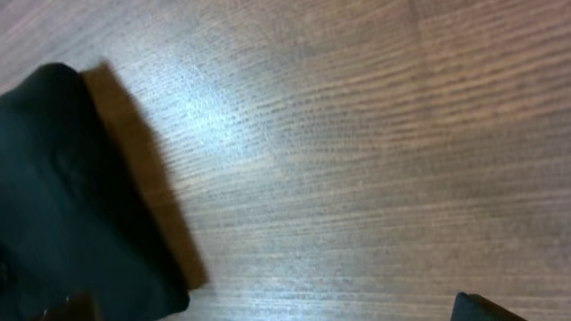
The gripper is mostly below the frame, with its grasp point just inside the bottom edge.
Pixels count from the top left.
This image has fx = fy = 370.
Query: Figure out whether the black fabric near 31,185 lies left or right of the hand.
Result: left
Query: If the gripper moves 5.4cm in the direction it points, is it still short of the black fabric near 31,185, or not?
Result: Yes
